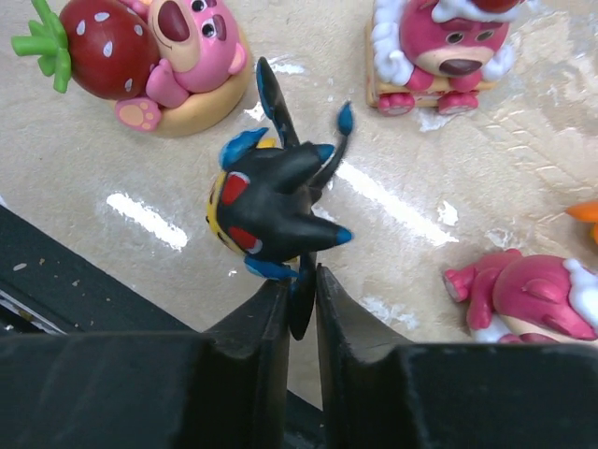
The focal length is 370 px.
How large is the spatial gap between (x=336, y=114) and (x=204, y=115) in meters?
0.058

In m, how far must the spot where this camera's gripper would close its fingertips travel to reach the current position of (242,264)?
0.031

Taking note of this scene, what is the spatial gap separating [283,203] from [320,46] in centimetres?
9.5

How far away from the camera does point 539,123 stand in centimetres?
16.9

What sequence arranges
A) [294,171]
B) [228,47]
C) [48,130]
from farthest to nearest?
[48,130]
[228,47]
[294,171]

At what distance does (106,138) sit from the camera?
0.526 feet

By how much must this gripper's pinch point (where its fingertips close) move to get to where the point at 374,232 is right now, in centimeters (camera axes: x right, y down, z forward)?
(3.2, -1.7, 1.8)

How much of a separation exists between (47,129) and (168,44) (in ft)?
0.255

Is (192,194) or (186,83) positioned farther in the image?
(192,194)

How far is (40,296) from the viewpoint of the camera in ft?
0.560

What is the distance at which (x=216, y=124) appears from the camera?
0.531 feet

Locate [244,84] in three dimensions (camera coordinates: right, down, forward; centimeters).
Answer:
(-2.6, -6.0, 15.1)

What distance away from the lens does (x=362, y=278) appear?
16.7 centimetres

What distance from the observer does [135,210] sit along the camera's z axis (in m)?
0.162

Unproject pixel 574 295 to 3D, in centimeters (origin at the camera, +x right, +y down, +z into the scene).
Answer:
(8.4, 2.0, 11.4)

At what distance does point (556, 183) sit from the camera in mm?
170

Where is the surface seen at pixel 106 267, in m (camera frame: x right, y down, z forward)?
(-0.088, 0.016, 0.162)

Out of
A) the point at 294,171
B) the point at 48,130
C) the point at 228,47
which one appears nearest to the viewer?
the point at 294,171

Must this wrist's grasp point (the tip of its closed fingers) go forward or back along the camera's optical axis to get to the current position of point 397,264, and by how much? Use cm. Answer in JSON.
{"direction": "forward", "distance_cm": 1.8}

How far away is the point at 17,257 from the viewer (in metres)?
0.170

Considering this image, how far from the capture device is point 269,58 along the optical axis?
162 millimetres

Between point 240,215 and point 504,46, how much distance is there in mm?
115

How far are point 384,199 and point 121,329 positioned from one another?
13.5 centimetres

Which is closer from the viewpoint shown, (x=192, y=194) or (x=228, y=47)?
(x=228, y=47)

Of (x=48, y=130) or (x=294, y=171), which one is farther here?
(x=48, y=130)

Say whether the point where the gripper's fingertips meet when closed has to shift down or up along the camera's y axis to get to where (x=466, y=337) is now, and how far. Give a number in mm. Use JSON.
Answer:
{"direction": "down", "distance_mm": 32}

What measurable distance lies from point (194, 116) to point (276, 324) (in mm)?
91
